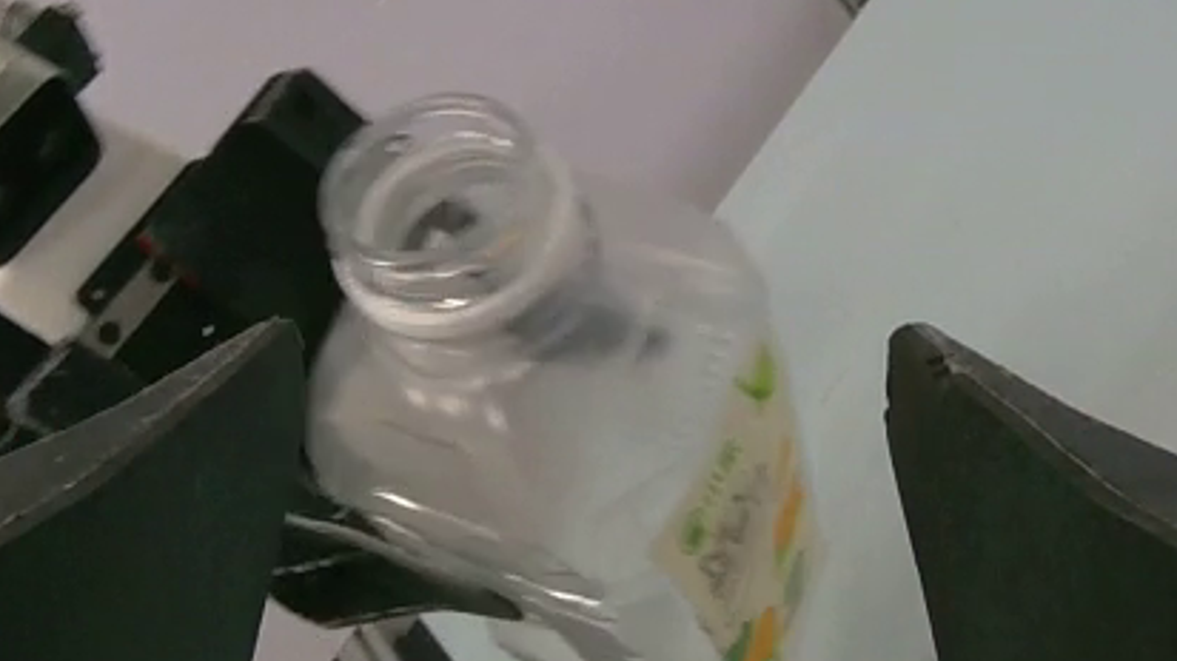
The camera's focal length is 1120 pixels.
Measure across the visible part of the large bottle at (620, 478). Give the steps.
Actual size ≈ 7.3 cm
Opposite edges: (511, 599), (767, 316)
Size in the image = √((767 − 511)² + (599 − 316)²) = 382 px
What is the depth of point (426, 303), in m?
0.177
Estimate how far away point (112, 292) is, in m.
0.277
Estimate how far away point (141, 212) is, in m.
0.283
